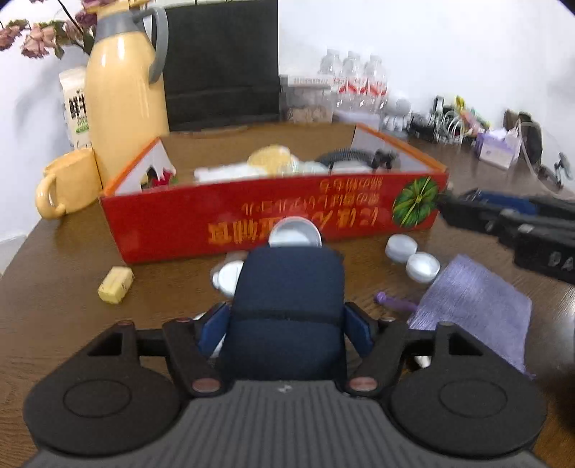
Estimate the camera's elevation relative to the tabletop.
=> 15.0 cm.
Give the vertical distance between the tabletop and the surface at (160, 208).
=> 5.9 cm.
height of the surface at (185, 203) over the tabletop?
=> 6.0 cm.
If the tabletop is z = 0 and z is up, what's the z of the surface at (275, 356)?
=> 4.0 cm.
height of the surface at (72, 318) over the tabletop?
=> 0.0 cm.
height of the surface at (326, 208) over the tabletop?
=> 4.1 cm.
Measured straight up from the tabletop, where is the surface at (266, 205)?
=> 4.9 cm.
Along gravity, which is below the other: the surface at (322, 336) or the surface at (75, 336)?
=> The surface at (75, 336).
